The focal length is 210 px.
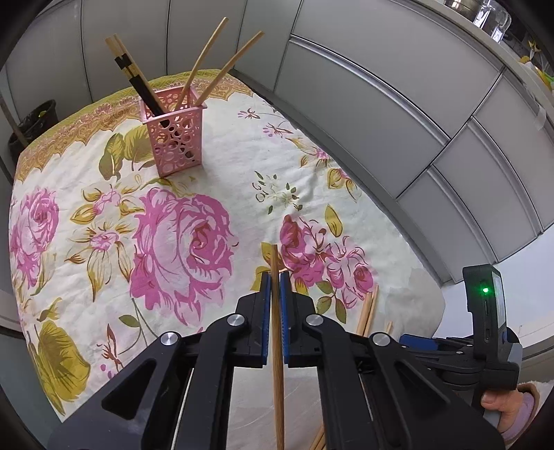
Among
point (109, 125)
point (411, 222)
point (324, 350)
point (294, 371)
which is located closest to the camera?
point (324, 350)

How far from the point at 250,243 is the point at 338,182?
0.585 feet

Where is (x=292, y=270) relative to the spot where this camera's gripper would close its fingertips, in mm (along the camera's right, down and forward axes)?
(18, 16, 113)

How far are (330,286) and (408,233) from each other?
68.3cm

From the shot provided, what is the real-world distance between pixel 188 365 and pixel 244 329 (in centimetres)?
2.7

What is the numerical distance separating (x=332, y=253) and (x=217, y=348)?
22.4 cm

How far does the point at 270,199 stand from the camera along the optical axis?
28.6cm

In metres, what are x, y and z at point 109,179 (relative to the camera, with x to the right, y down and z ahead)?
(-0.248, -0.070, 0.239)

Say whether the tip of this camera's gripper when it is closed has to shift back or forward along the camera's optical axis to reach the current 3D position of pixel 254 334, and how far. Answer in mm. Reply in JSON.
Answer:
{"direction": "back", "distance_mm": 56}

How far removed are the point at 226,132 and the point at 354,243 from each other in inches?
10.81

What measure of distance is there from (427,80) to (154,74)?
3.694 feet

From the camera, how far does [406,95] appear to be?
1.531ft

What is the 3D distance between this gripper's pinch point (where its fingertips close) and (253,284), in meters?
0.10

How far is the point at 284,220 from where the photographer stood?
0.900ft

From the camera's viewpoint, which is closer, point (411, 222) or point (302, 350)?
point (302, 350)

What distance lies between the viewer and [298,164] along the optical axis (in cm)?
33.2

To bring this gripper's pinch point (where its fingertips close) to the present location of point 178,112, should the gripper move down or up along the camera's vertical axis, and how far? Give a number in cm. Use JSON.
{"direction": "up", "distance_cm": 16.2}

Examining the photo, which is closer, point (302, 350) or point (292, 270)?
point (302, 350)

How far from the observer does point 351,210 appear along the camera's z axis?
308 millimetres

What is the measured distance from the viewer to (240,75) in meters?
0.99

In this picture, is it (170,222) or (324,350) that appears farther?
(170,222)

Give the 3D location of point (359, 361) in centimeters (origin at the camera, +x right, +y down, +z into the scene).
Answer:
(3.0, 4.8, 6.1)

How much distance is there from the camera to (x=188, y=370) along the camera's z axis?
0.06 metres

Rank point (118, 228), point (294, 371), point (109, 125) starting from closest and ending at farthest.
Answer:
point (294, 371) → point (118, 228) → point (109, 125)

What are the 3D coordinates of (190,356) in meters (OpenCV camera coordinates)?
(-0.031, 0.047, 0.063)

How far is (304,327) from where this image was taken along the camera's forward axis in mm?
76

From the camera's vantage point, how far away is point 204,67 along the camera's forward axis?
87.2 cm
